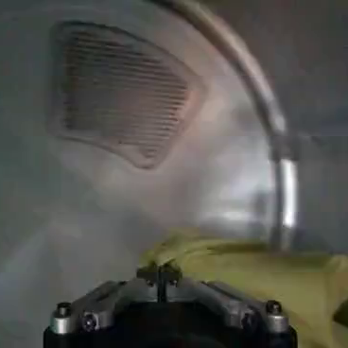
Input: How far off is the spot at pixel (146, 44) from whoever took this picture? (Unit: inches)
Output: 9.7 in
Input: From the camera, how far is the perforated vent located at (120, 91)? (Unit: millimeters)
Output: 248 mm
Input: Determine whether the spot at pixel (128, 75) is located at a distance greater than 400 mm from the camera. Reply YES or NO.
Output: NO
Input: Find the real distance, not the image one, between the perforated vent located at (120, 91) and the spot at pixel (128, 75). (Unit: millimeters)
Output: 14 mm
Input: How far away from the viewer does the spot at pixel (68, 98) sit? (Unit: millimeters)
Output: 245 mm
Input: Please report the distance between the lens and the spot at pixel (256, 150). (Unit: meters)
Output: 0.262 m
